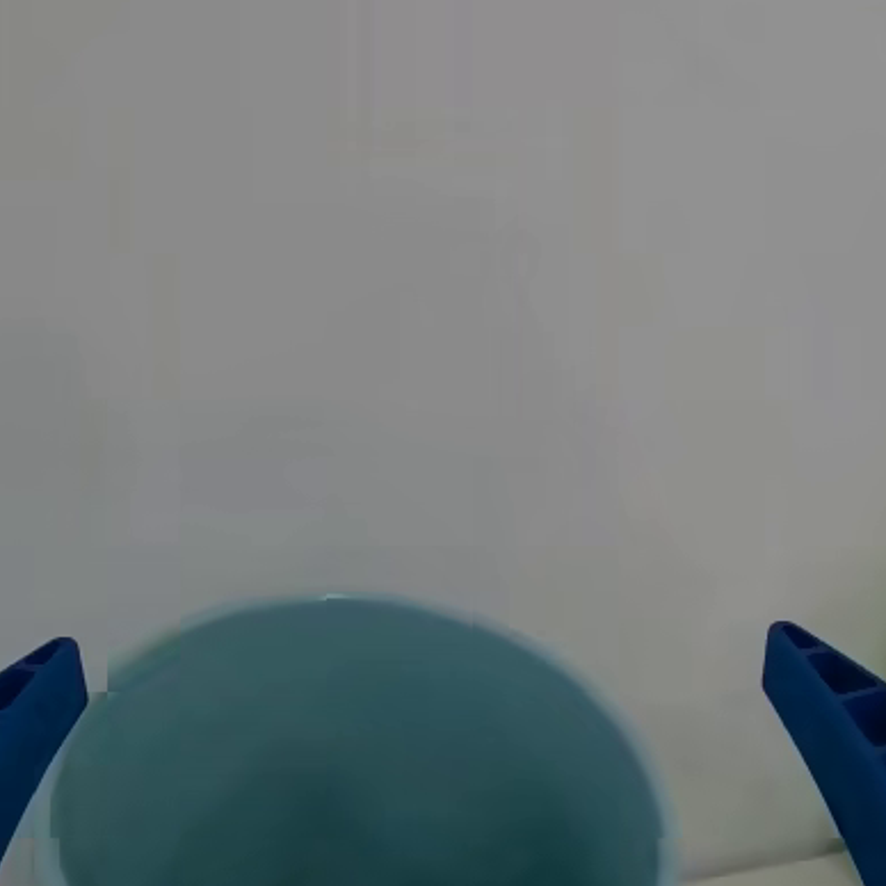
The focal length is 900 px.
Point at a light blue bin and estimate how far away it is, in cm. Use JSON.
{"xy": [309, 864], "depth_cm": 33.8}
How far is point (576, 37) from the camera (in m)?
0.302
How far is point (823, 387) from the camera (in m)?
0.390
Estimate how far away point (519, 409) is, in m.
0.348
